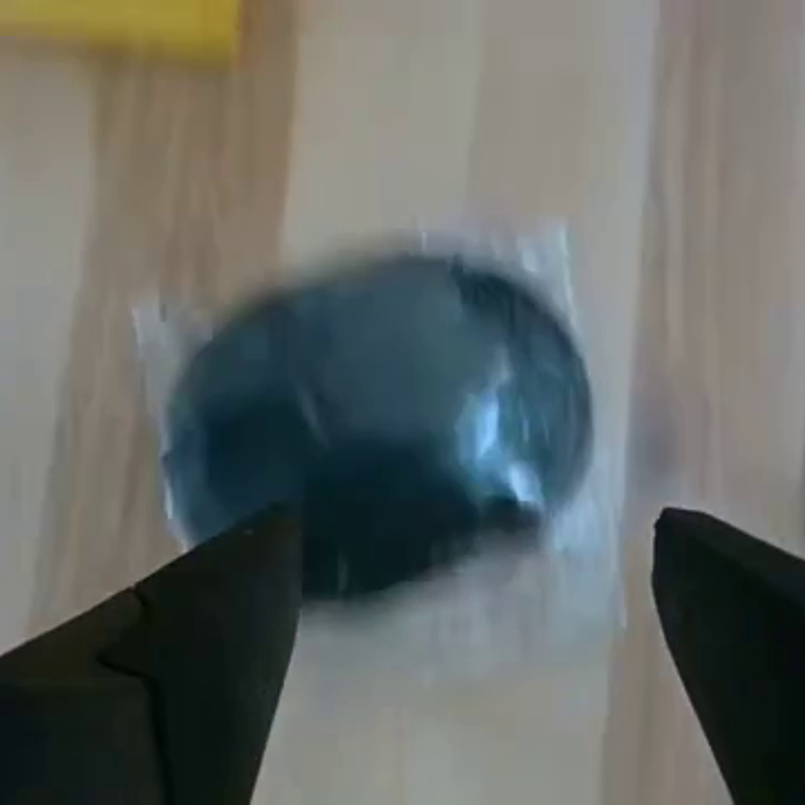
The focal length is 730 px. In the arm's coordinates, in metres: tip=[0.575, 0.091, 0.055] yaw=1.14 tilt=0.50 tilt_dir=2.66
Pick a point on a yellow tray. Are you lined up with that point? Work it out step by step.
Yellow tray: at (188, 36)
Where the gripper would land: (462, 527)
Error right in the image ≈ -0.064 m
Error up in the image ≈ 0.118 m
Image right, in the arm's axes = (cos(yaw), sin(yaw)) = (cos(1.14), sin(1.14)) = (0.418, 0.909)
Image up, in the arm's axes = (-sin(yaw), cos(yaw)) = (-0.909, 0.418)
Move = error right × image right + error up × image up = -0.064 × (0.418, 0.909) + 0.118 × (-0.909, 0.418) = (-0.134, -0.009) m
Target = tip + move = (0.575, 0.091) + (-0.134, -0.009) = (0.441, 0.082) m
Length of the move = √((-0.134)² + (-0.009)²) = 0.134 m
Lined up (within 0.02 m)? 0.134 ≥ 0.02, so no
